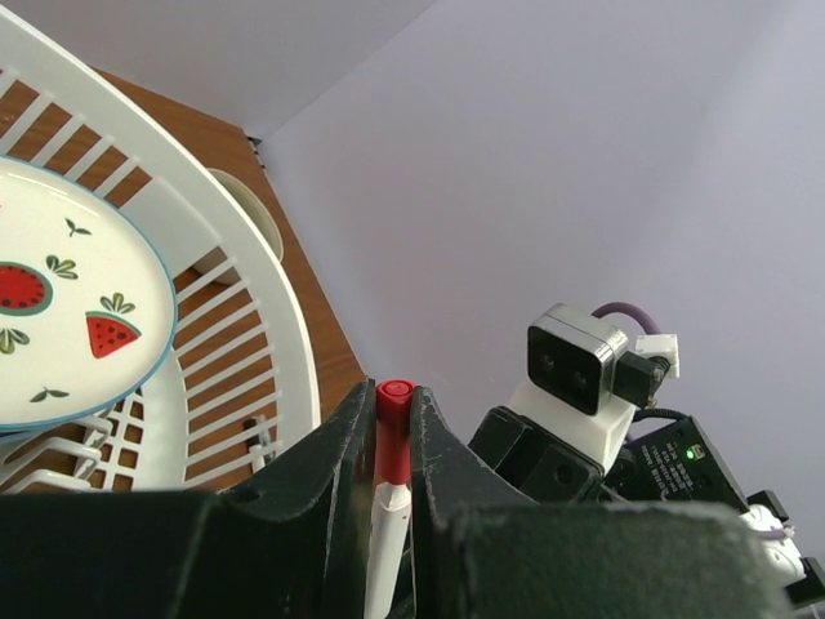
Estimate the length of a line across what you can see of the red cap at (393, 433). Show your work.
Real size ≈ 3.1 cm
Endpoints: (391, 482), (396, 379)
Size in the image = √((396 − 391)² + (482 − 379)²) = 103 px
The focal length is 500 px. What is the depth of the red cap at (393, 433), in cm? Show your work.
Depth = focal length × real size ÷ size in the image = 500 × 3.1 ÷ 103 = 15.0 cm
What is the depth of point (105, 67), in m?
0.62
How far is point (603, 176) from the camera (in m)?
0.73
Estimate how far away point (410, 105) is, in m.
0.83
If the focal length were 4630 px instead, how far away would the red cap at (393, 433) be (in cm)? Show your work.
Depth = focal length × real size ÷ size in the image = 4630 × 3.1 ÷ 103 = 139.3 cm
